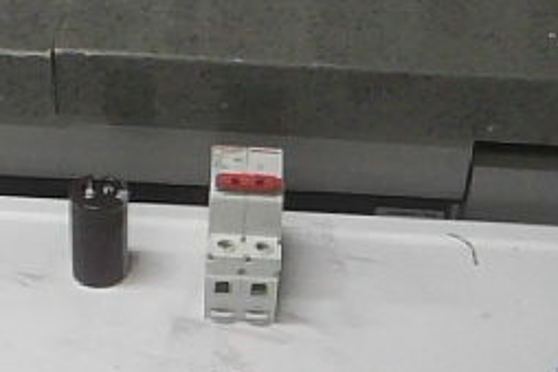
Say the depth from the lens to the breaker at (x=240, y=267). 51 cm.
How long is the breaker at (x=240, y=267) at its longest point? 8 cm.
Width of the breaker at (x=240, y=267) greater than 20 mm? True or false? True.
